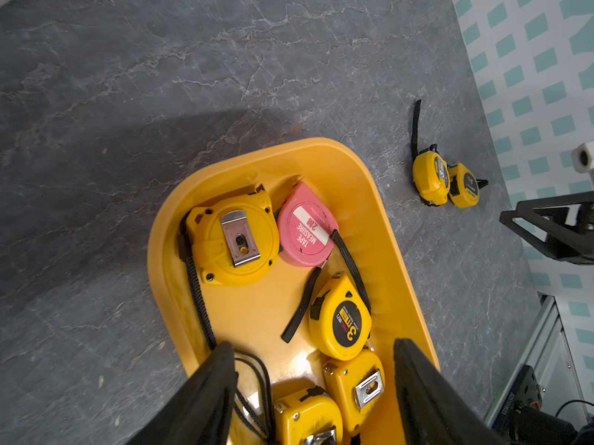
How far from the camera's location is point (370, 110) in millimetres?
305

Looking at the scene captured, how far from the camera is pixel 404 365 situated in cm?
8.3

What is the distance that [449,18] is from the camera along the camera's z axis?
0.450m

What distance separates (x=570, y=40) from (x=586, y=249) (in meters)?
0.402

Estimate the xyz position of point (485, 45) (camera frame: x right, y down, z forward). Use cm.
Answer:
(40.3, -35.4, 49.7)

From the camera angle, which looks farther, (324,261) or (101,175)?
(324,261)

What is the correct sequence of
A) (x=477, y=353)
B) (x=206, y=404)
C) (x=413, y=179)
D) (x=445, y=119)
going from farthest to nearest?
1. (x=445, y=119)
2. (x=477, y=353)
3. (x=413, y=179)
4. (x=206, y=404)

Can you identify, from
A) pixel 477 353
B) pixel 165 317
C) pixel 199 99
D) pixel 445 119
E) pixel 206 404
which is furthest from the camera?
pixel 445 119

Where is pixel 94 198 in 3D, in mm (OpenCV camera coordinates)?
(-128, -14, 166)

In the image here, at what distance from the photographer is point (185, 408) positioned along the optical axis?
0.067m

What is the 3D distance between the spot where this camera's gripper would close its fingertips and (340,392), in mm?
144

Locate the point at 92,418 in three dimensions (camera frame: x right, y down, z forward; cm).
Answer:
(-11.8, 10.6, 15.5)

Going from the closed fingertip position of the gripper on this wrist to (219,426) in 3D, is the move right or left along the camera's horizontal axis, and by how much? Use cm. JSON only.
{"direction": "left", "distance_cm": 3.1}

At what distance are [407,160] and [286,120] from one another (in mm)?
184

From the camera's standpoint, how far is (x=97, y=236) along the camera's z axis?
0.165 m

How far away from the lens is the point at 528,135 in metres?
0.480

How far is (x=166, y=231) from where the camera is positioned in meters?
0.126

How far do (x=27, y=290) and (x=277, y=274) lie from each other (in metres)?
0.150

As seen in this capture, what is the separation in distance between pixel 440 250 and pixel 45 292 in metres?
0.397

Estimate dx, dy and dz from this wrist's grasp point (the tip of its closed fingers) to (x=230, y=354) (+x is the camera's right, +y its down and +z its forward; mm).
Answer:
(-30, -3, -2)

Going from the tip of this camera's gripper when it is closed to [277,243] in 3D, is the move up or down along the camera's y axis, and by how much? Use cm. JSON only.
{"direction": "up", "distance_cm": 3.3}

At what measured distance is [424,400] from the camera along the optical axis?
0.225 feet

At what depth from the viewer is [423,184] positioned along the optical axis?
303mm

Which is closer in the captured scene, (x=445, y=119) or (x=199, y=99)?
(x=199, y=99)

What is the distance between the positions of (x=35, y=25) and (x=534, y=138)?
720mm

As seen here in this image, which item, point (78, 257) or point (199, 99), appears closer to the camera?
point (78, 257)

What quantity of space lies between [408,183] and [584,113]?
0.398 meters
